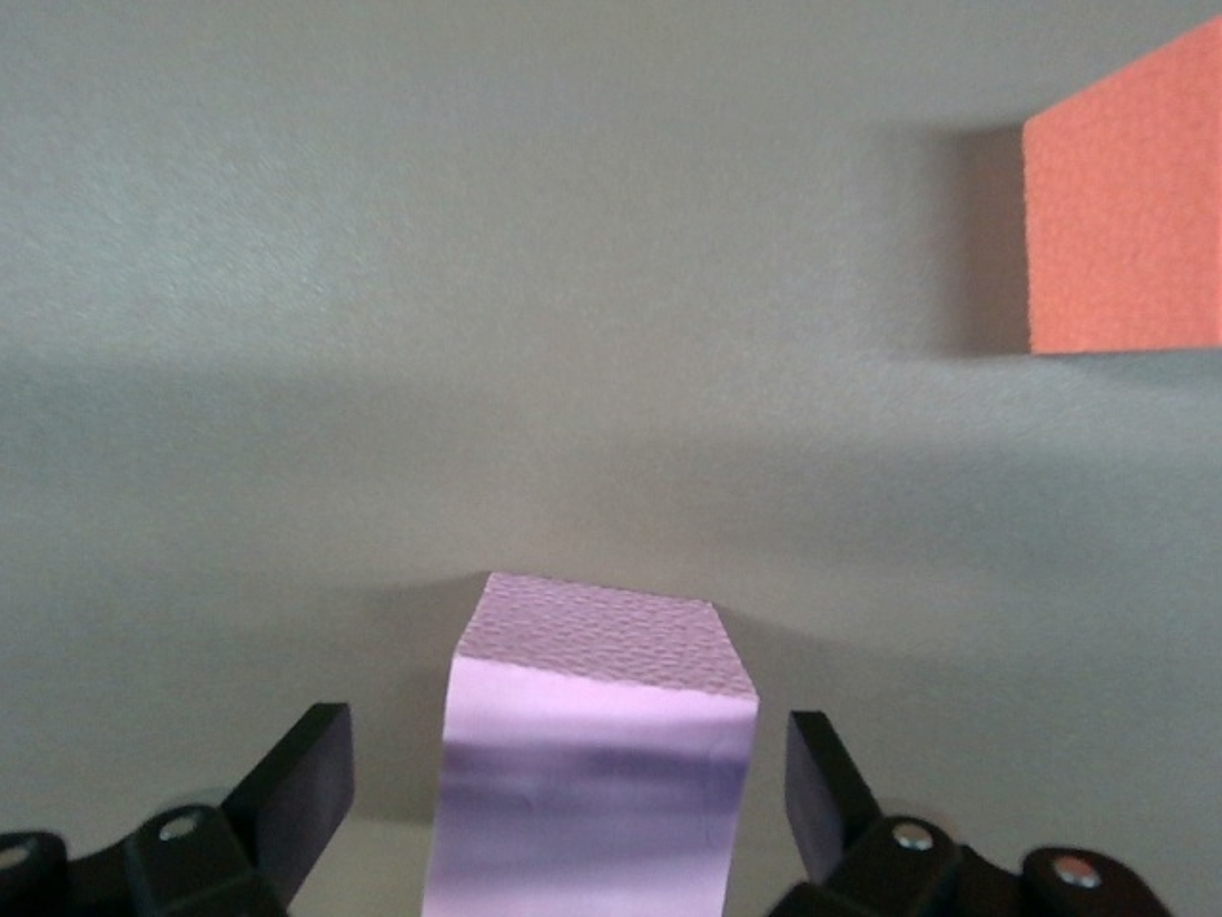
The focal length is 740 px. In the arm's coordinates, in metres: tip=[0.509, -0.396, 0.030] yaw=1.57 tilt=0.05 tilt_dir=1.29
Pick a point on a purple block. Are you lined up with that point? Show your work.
Purple block: pixel (600, 705)
Spot straight below the gripper: (570, 746)
Offset right in the picture ≈ 0.006 m
Offset up in the picture ≈ 0.022 m
Picture right, in the arm's axes = (cos(yaw), sin(yaw)) = (cos(1.57), sin(1.57)) = (0.001, 1.000)
Picture up, in the arm's axes = (-sin(yaw), cos(yaw)) = (-1.000, 0.001)
Move = offset right × picture right + offset up × picture up = 0.006 × (0.001, 1.000) + 0.022 × (-1.000, 0.001) = (-0.022, 0.006) m
Goal = tip + move = (0.509, -0.396) + (-0.022, 0.006) = (0.487, -0.390) m
Length of the move = √((-0.022)² + 0.006²) = 0.023 m
Lined up (within 0.02 m)? 0.023 ≥ 0.02, so no
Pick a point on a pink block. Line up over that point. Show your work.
Pink block: pixel (1121, 157)
Spot straight below the gripper: (570, 746)
Offset right in the picture ≈ 0.119 m
Offset up in the picture ≈ 0.125 m
Picture right, in the arm's axes = (cos(yaw), sin(yaw)) = (cos(1.57), sin(1.57)) = (0.001, 1.000)
Picture up, in the arm's axes = (-sin(yaw), cos(yaw)) = (-1.000, 0.001)
Move = offset right × picture right + offset up × picture up = 0.119 × (0.001, 1.000) + 0.125 × (-1.000, 0.001) = (-0.125, 0.119) m
Goal = tip + move = (0.509, -0.396) + (-0.125, 0.119) = (0.384, -0.277) m
Length of the move = √((-0.125)² + 0.119²) = 0.173 m
Lined up before the move (within 0.02 m)? 0.173 ≥ 0.02, so no
